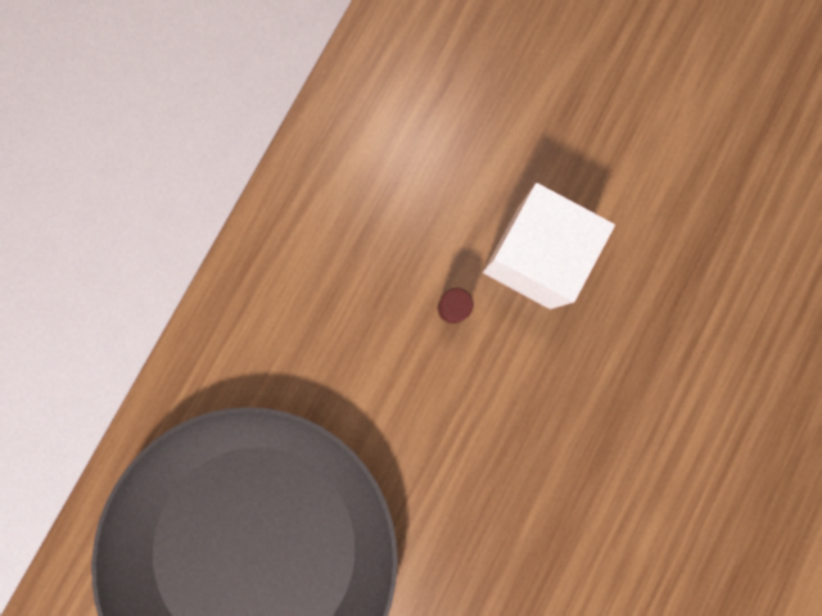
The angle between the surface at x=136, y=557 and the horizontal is 32°.
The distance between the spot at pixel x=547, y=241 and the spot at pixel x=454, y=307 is 2.7 inches.
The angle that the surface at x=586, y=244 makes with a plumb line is 90°.
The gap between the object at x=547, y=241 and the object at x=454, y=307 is 0.9 inches.
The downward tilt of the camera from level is 85°.
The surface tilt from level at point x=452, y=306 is 0°.
